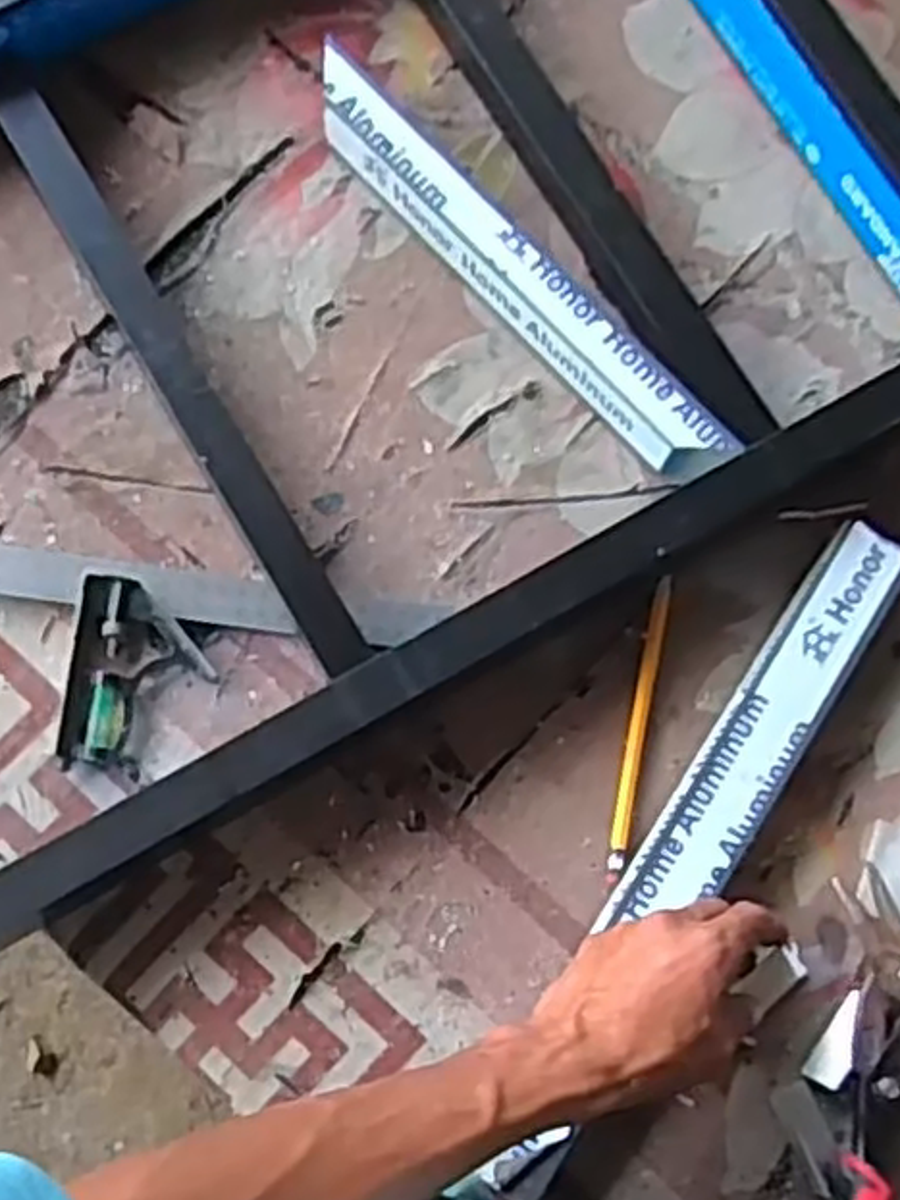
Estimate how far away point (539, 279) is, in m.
0.600
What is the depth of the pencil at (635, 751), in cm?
59.8
